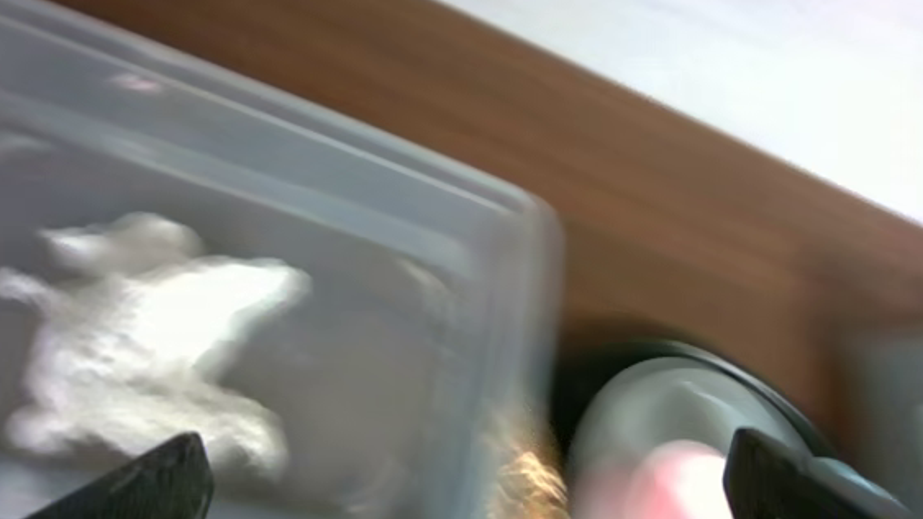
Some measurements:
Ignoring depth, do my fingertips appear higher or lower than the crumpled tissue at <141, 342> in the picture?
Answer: lower
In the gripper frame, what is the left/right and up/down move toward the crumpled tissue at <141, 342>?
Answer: 0.152 m to the left / 0.064 m down
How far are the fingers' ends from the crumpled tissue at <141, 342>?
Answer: approx. 0.212 m
